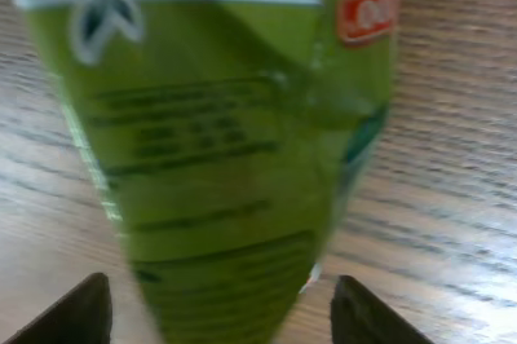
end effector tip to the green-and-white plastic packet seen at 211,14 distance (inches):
2.4
